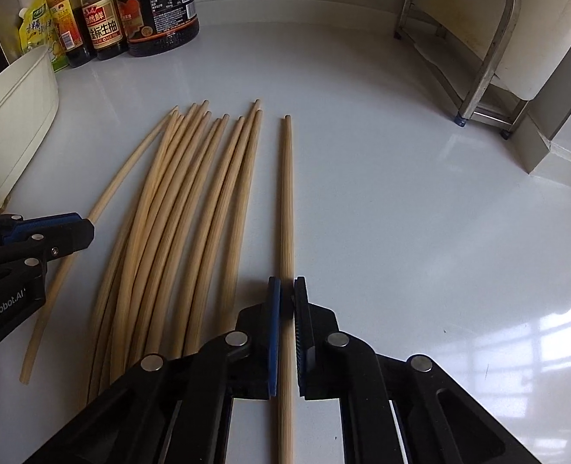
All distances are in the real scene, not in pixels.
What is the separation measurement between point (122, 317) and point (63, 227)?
0.189 feet

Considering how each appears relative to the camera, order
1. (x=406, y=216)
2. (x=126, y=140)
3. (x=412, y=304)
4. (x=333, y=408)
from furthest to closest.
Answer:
(x=126, y=140)
(x=406, y=216)
(x=412, y=304)
(x=333, y=408)

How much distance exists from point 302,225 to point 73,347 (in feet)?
0.497

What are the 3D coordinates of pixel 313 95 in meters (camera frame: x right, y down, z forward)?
(0.024, -0.114, 0.201)

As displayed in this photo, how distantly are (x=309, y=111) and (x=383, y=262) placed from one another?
12.6 centimetres

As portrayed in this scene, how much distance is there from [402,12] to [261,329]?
1.383 ft

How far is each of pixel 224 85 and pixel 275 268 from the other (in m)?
0.171

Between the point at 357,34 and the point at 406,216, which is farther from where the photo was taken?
the point at 357,34

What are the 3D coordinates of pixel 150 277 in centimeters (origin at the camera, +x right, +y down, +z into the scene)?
(-6.9, 2.4, 12.3)

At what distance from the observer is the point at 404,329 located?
0.392ft

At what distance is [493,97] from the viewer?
0.199 metres

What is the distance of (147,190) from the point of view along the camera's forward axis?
14.1cm

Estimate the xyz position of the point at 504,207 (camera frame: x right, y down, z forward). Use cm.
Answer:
(17.3, -1.8, 15.7)

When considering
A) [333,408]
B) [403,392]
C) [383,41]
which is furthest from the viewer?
[383,41]

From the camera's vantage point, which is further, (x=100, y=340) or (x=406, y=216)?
(x=406, y=216)

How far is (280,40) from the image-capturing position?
0.258m

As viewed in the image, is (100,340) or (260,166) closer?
(100,340)

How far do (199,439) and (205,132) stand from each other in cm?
18.2

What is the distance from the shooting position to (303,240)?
0.461 feet

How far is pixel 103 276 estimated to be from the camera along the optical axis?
12.1cm

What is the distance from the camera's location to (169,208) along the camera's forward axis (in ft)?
0.470

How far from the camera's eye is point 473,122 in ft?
0.672

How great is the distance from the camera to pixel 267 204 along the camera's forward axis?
15.0 centimetres
